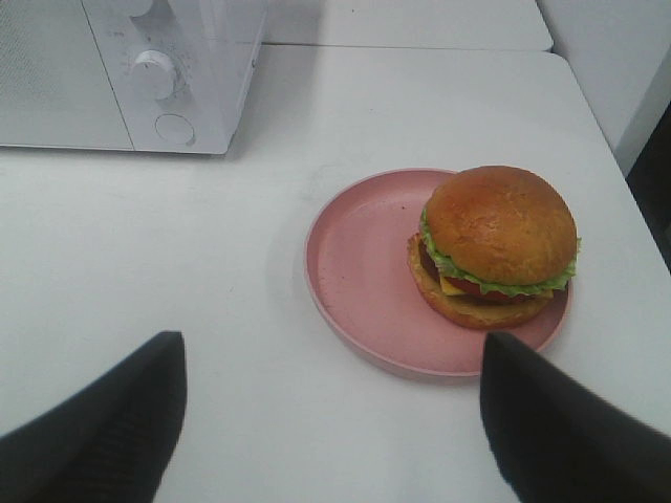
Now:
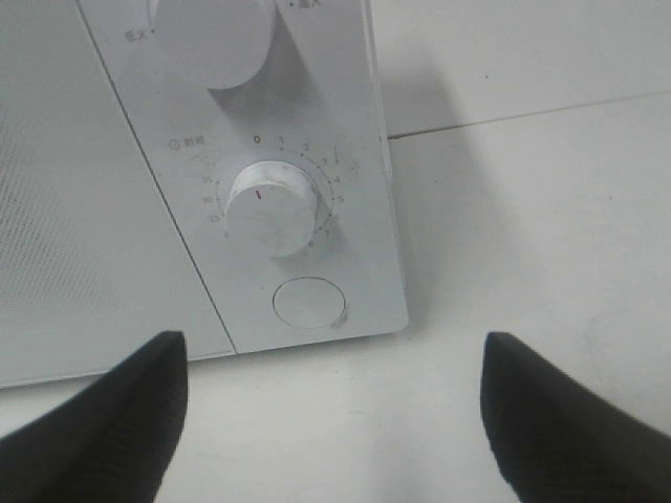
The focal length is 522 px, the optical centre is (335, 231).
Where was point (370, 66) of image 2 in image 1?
[203, 17]
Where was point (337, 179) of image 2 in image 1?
[188, 66]
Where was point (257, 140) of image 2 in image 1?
[149, 40]
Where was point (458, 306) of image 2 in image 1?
[262, 150]
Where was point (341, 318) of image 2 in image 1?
[191, 141]
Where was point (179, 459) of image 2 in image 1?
[97, 194]
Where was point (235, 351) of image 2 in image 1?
[133, 149]
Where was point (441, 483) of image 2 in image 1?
[219, 217]
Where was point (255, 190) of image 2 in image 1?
[145, 64]
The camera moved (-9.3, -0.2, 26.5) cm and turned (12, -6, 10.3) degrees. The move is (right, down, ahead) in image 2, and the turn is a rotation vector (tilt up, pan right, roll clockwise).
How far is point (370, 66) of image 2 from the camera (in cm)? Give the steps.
In image 1: (203, 17)
Lens distortion: small
Corrected for the turn = (203, 17) rotated by (-12, 6, -10.3) degrees = (242, 159)
Disparity in x = 242 - 370 = -128 px
Pixels from centre = 242 - 335 = -93 px
Depth = (focal length * move right - pixels from centre * move ahead) / disparity = (522 * (-9.3) - (-93) * 26.5) / (-128) = (-4854.6 - (-2464.5)) / (-128) = -2390.1 / (-128) = 18.7 cm
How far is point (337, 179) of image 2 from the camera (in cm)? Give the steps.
In image 1: (188, 66)
Lens distortion: small
Corrected for the turn = (188, 66) rotated by (-12, 6, -10.3) degrees = (234, 204)
Disparity in x = 234 - 337 = -103 px
Pixels from centre = 234 - 335 = -101 px
Depth = (focal length * move right - pixels from centre * move ahead) / disparity = (522 * (-9.3) - (-101) * 26.5) / (-103) = (-4854.6 - (-2676.5)) / (-103) = -2178.1 / (-103) = 21.1 cm
